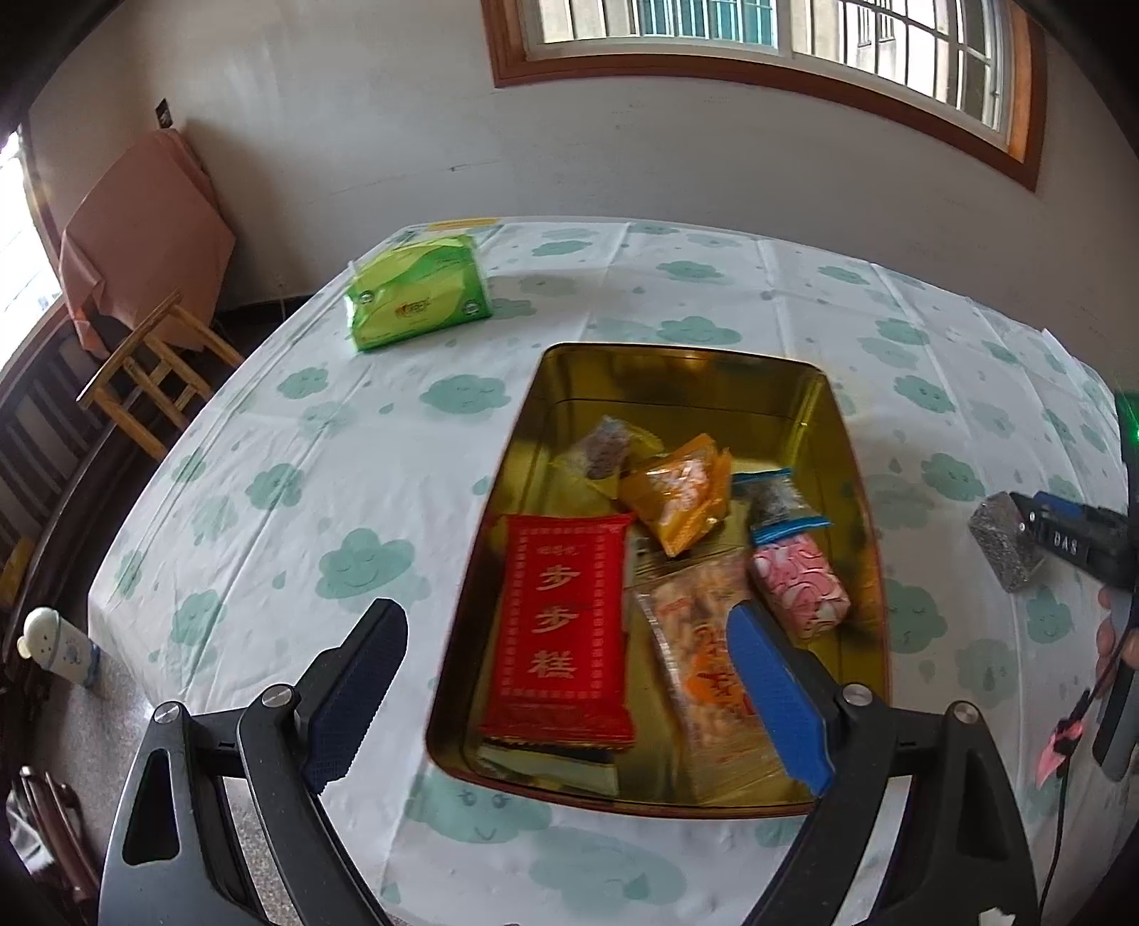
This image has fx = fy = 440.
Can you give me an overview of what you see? I see a table with a cloud-patterned cover, and on it an open gold tin holding several wrapped snacks, with a green pack further back. My open jaws are in the foreground, and another gripper at the right has a dark grey object at its tip. Behind the table are a pale wall and a wood-framed window.
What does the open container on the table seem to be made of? It seems to be made of shiny, gold-coloured metal.
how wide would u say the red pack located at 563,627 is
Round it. 5cm.
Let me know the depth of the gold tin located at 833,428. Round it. 21cm.
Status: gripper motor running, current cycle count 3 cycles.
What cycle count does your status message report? The status message reports 3 cycles.
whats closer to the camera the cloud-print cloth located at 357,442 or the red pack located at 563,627 The red pack.
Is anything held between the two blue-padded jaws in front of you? No, my jaws are open and nothing is held between them.
